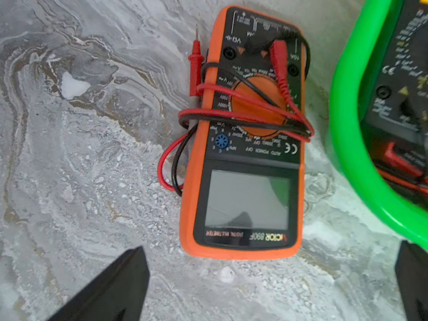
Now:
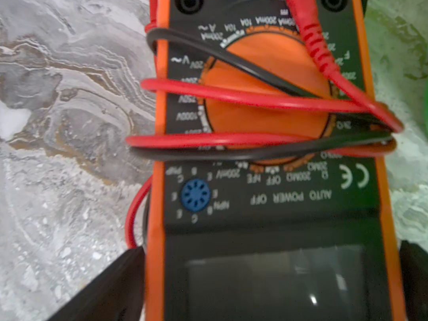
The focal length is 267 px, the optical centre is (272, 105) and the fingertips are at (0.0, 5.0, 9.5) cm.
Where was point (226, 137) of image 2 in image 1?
[242, 116]
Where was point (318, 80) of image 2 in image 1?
[282, 103]
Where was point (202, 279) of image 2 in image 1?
[218, 179]
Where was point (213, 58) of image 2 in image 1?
[239, 81]
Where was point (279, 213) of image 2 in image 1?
[257, 157]
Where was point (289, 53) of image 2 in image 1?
[271, 89]
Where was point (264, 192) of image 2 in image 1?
[252, 146]
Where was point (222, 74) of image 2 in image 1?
[241, 90]
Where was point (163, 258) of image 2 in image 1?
[202, 166]
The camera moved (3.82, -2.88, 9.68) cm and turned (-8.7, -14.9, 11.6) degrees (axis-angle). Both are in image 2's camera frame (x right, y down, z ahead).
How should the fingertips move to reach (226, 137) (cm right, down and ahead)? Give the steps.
Match in image 1: (242, 116)
Lens distortion: small
Without the rotation = (242, 116) rotated by (8.7, 14.9, -11.6) degrees = (310, 74)
Shift in x = 310 - 226 = 84 px
Pixels from centre = 310 - 272 = 38 px
Depth = (focal length × move right - pixels from centre × move ahead) / shift = (267 × 3.82 - 38 × 9.68) / 84 = (1019.94 - 367.84) / 84 = 652.1 / 84 = 7.8 cm
Right of the camera = (x - centre x) × depth / focal length = (226 - 272) × 7.8 / 267 = -1.3 cm
Down from the camera = (y - centre y) × depth / focal length = (137 - 105) × 7.8 / 267 = 0.9 cm
Offset = (right, down, depth) - fingertips = (-1.3, 0.9, 7.8) - (0.0, 5.0, 9.5) = (-1.3, -4.1, -1.7) cm
Between the fingers? no
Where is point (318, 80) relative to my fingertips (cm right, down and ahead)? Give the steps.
Match in image 1: (282, 103)
Lens distortion: small
Without the rotation = (282, 103) rotated by (8.7, 14.9, -11.6) degrees = (349, 52)
Shift in x = 349 - 318 = 31 px
Pixels from centre = 349 - 272 = 77 px
Depth = (focal length × move right - pixels from centre × move ahead) / shift = (267 × 3.82 - 77 × 9.68) / 31 = (1019.94 - 745.36) / 31 = 274.58 / 31 = 8.9 cm
Right of the camera = (x - centre x) × depth / focal length = (318 - 272) × 8.9 / 267 = 1.5 cm
Down from the camera = (y - centre y) × depth / focal length = (80 - 105) × 8.9 / 267 = -0.8 cm
Offset = (right, down, depth) - fingertips = (1.5, -0.8, 8.9) - (0.0, 5.0, 9.5) = (1.5, -5.8, -0.6) cm
Between the fingers? no
